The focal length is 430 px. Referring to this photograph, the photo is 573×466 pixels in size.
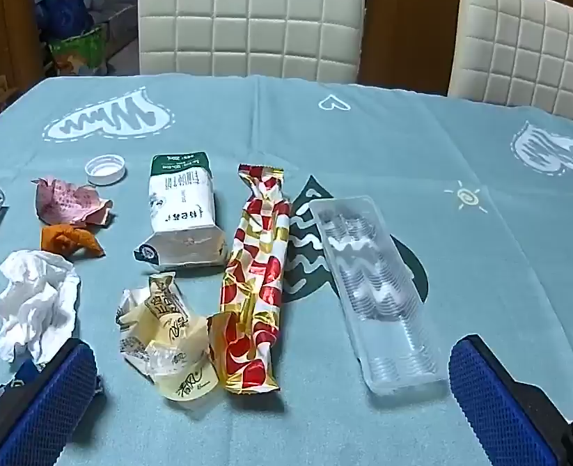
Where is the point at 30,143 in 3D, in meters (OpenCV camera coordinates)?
(-0.304, -0.107, 0.440)

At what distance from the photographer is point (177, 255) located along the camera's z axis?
0.942ft

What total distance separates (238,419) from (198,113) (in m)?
0.39

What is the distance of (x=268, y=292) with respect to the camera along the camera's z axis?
26.1cm

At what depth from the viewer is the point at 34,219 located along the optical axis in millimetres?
335

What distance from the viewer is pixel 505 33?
2.242ft

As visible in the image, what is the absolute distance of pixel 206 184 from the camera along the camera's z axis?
321 mm

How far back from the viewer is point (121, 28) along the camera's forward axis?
9.770 ft

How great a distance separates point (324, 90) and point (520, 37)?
0.45 metres

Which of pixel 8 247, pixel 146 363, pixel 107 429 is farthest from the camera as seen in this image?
pixel 8 247

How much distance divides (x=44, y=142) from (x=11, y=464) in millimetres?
470

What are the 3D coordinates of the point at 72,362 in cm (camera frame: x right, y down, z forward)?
(-5.3, 3.2, 9.4)

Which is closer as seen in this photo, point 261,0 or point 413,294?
point 413,294

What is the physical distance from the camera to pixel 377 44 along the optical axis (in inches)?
69.66

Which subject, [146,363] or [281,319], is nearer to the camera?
[146,363]

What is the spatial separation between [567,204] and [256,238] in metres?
0.36

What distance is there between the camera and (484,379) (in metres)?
0.09

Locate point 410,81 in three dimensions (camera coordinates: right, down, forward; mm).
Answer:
(582, -702, 1863)

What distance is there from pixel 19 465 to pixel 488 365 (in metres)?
0.10

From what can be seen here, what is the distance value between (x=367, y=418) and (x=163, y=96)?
48.2 centimetres

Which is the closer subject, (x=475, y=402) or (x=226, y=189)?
(x=475, y=402)

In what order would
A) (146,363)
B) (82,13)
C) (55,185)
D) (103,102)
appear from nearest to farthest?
1. (146,363)
2. (55,185)
3. (103,102)
4. (82,13)

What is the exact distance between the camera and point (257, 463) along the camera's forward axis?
7.85 inches
